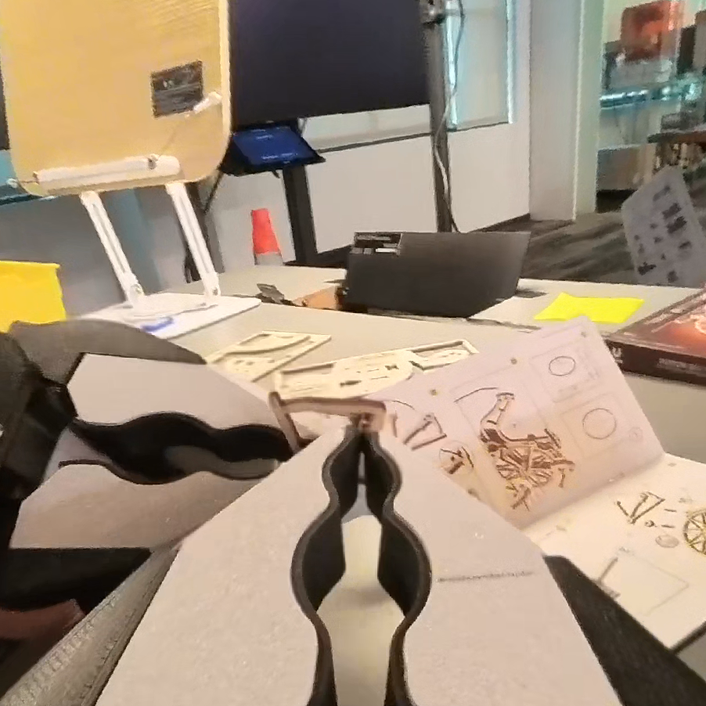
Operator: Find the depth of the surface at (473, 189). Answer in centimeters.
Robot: Approximately 529.2 centimeters.
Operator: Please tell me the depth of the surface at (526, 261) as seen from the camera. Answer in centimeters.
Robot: Approximately 435.8 centimeters.
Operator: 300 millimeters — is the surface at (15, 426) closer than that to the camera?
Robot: Yes.
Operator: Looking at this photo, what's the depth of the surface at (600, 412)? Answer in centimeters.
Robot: Approximately 32.7 centimeters.
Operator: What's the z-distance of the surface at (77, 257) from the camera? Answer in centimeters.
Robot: Approximately 316.8 centimeters.
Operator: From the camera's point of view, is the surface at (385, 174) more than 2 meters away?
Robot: Yes.
